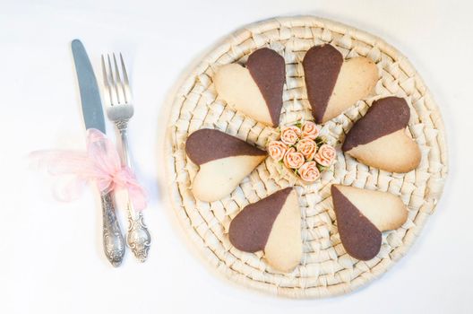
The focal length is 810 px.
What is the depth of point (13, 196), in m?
0.812
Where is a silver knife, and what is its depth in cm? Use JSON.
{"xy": [98, 124], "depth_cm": 80.9}
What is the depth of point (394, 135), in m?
0.809
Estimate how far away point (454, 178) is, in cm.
84.9
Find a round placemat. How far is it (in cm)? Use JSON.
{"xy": [315, 196], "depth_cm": 82.4}
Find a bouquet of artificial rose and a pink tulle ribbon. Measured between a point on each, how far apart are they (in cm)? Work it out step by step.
Bouquet of artificial rose: pixel (303, 151), depth ≈ 79.0 cm
Pink tulle ribbon: pixel (90, 170), depth ≈ 79.3 cm
Offset across the image ≈ 20.9 cm
Depth offset = 79.3 - 79.0 = 0.3 cm
Distance = √(offset across the image² + depth offset²) = √(20.9² + 0.3²) = 20.9 cm
